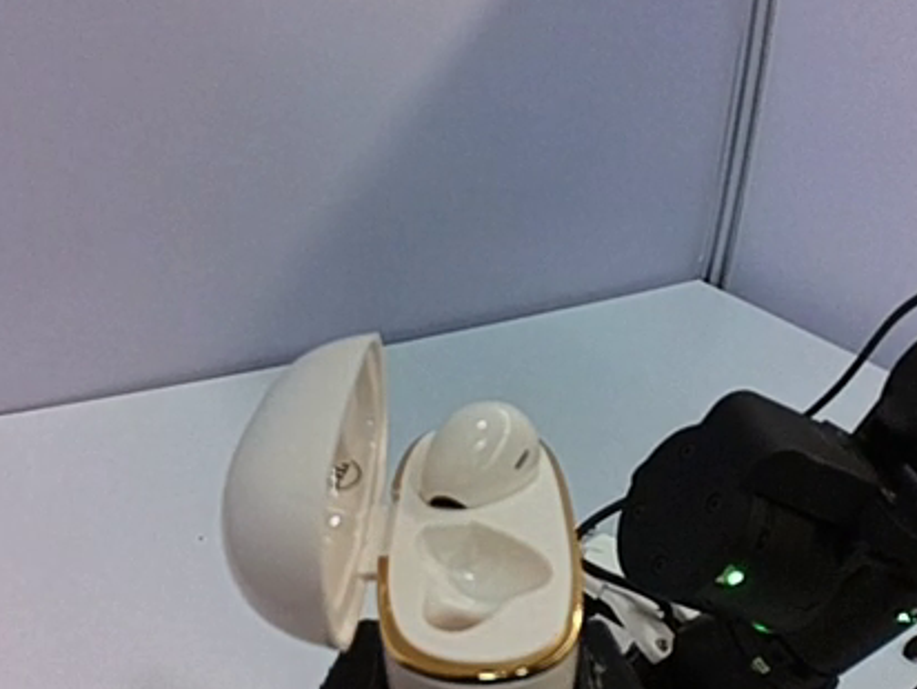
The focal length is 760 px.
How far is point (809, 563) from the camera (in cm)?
20.4
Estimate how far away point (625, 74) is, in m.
0.838
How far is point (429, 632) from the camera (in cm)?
7.1
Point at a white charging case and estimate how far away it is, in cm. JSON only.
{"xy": [476, 585], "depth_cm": 7.8}
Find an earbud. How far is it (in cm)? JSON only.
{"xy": [480, 456], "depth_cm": 9.2}
